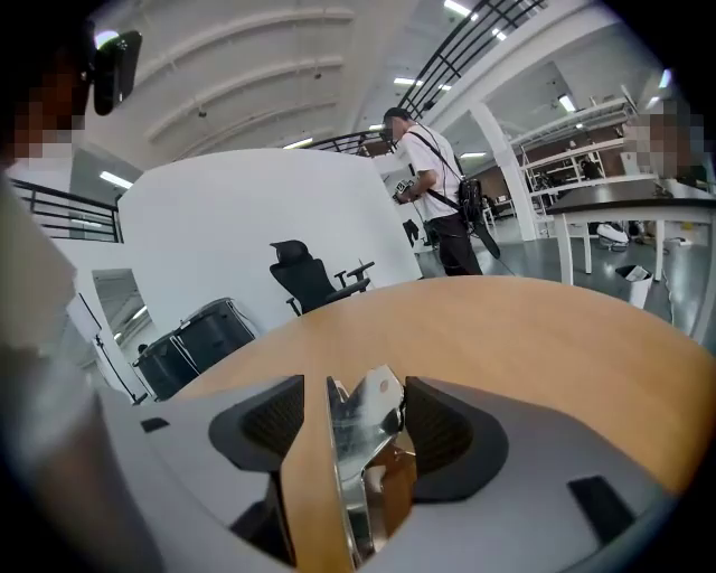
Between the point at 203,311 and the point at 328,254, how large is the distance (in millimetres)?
1603

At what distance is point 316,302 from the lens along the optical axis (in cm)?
113.4

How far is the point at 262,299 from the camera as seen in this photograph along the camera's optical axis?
6.746ft

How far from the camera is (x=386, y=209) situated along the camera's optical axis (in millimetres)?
2450

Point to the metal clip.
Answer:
[361, 447]

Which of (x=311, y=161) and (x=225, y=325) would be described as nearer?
(x=225, y=325)

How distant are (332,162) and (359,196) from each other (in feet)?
2.17

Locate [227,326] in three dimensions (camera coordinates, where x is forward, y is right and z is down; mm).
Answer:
(1394, -1255, 347)

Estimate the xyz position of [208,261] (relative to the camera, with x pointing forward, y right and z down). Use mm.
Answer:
(1789, -1948, -387)

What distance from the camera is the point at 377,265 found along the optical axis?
8.098ft

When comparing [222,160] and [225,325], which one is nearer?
[225,325]

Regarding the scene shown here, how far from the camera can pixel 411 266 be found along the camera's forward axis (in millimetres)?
2626

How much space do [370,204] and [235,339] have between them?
2.46m

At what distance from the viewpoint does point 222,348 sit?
1298mm

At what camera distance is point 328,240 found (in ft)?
7.34

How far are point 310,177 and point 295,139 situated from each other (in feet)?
18.29

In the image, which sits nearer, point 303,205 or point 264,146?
point 303,205

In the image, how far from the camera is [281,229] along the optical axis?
2.04m
